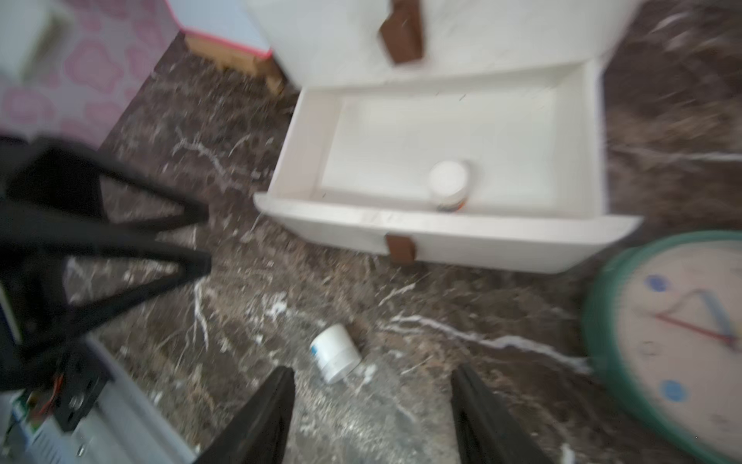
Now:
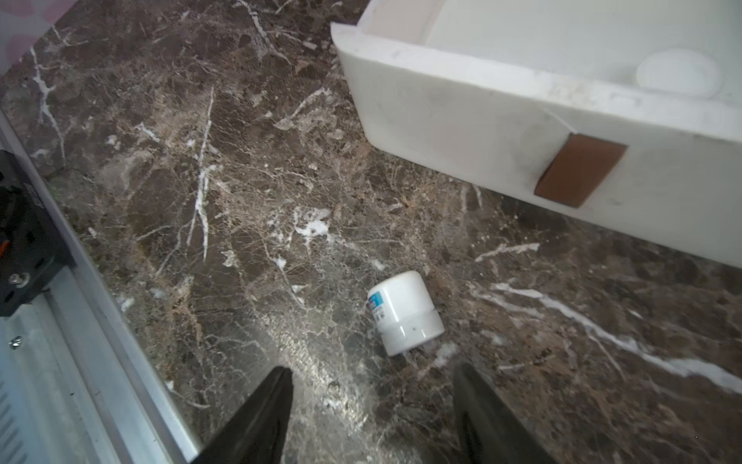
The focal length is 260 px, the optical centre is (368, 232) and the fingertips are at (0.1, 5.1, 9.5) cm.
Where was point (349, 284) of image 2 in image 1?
[305, 342]
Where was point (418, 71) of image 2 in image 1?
[302, 216]
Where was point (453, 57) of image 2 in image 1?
[317, 206]
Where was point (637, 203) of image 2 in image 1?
[445, 253]
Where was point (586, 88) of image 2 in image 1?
[379, 214]
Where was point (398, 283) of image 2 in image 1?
[326, 334]
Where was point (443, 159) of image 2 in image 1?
[346, 244]
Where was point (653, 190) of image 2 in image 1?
[443, 247]
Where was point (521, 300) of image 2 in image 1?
[409, 324]
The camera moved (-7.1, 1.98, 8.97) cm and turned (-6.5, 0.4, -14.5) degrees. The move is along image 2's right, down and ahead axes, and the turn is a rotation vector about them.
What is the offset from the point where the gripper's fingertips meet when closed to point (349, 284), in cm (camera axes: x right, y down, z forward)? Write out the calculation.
Same point in image 1: (305, 342)
Lens distortion: small
With the camera's turn undone = (305, 342) rotated by (6.5, -0.4, 14.5) degrees = (284, 291)
Disparity in x = 284 - 349 = -65 px
Pixels from centre = 284 - 368 = -84 px
Depth = (focal length * move right - pixels from centre * move ahead) / disparity = (260 * (-7.1) - (-84) * 8.97) / (-65) = (-1846 - (-753.48)) / (-65) = -1092.52 / (-65) = 16.8 cm
Right of the camera: about -1.2 cm
Down from the camera: about 3.1 cm
From the fingertips = (right, down, depth) - fingertips = (-1.2, 3.1, 16.8) - (0.1, 5.1, 9.5) = (-1.3, -2.0, 7.3) cm
Between the fingers? no
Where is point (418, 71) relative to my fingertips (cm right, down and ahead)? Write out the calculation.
Same point in image 1: (302, 216)
Lens distortion: small
With the camera's turn undone = (302, 216) rotated by (6.5, -0.4, 14.5) degrees = (309, 170)
Disparity in x = 309 - 418 = -109 px
Pixels from centre = 309 - 368 = -59 px
Depth = (focal length * move right - pixels from centre * move ahead) / disparity = (260 * (-7.1) - (-59) * 8.97) / (-109) = (-1846 - (-529.23)) / (-109) = -1316.77 / (-109) = 12.1 cm
Right of the camera: about 2.3 cm
Down from the camera: about -7.0 cm
From the fingertips = (right, down, depth) - fingertips = (2.3, -7.0, 12.1) - (0.1, 5.1, 9.5) = (2.2, -12.1, 2.6) cm
Between the fingers? no
